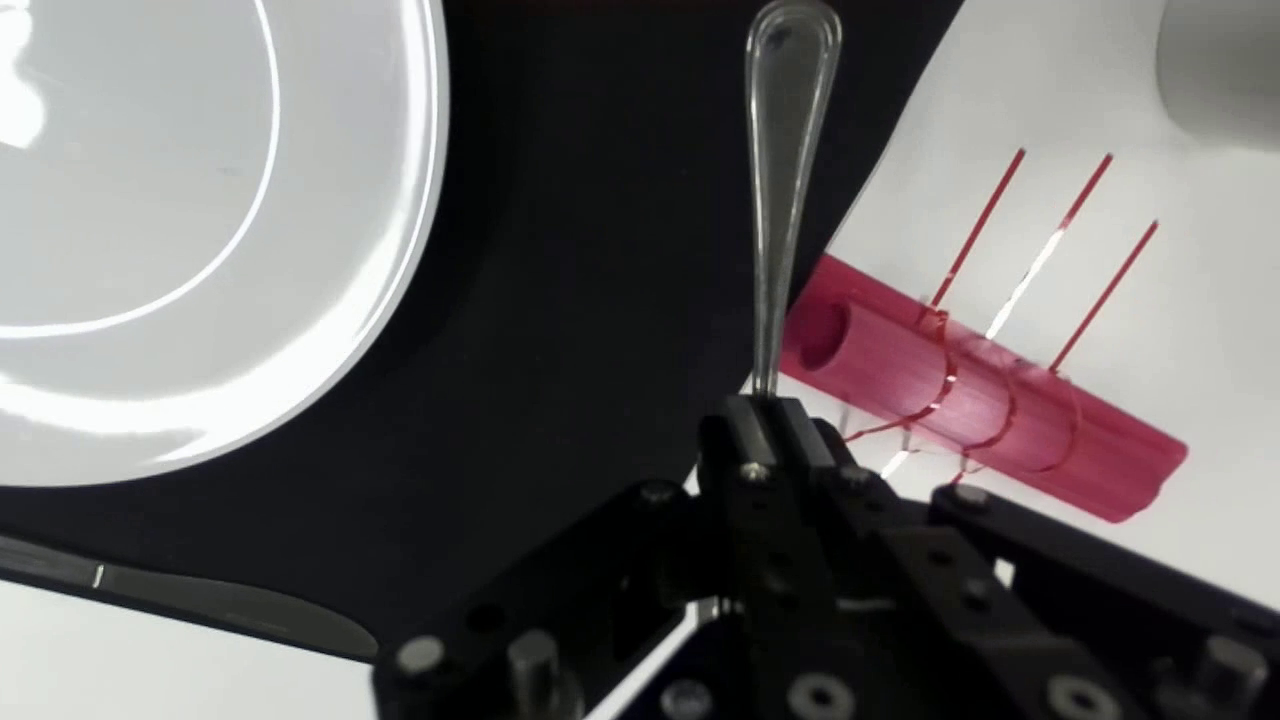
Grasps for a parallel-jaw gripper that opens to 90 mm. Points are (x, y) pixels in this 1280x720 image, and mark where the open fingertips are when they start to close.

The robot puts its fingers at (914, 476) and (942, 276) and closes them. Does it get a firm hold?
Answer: Yes

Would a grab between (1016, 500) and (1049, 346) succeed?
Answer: Yes

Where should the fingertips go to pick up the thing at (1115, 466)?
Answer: [[951, 471], [1050, 346]]

